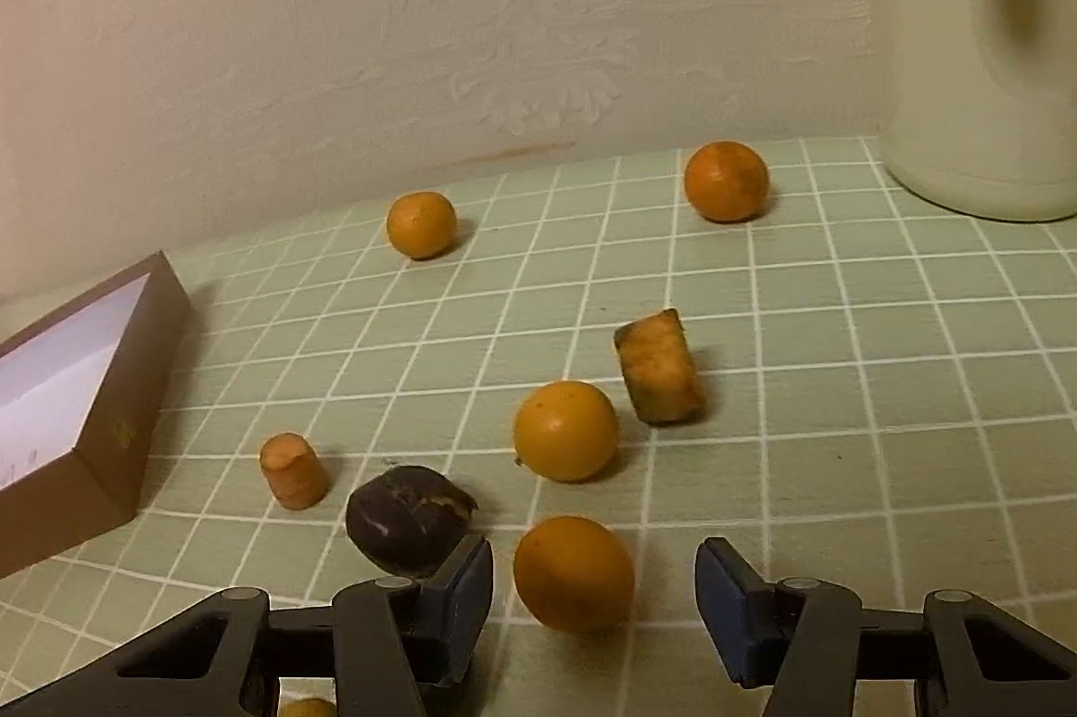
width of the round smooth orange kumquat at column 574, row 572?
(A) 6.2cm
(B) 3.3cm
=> B
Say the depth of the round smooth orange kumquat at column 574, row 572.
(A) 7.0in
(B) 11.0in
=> A
